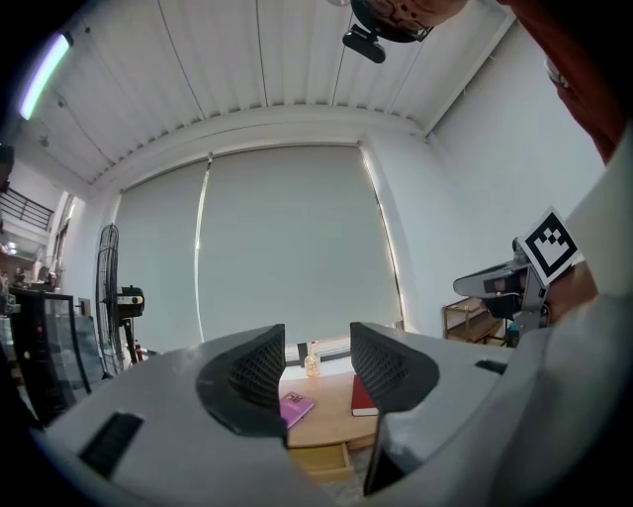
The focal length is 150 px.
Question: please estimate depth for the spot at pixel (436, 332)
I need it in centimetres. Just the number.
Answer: 102.1

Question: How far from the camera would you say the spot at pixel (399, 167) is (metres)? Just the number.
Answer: 1.349

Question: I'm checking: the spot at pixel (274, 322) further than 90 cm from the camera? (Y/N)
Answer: Y

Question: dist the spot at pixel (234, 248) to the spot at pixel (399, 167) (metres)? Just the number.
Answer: 1.770

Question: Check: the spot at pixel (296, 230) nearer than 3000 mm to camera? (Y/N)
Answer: Y

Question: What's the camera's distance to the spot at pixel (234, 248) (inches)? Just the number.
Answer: 46.3

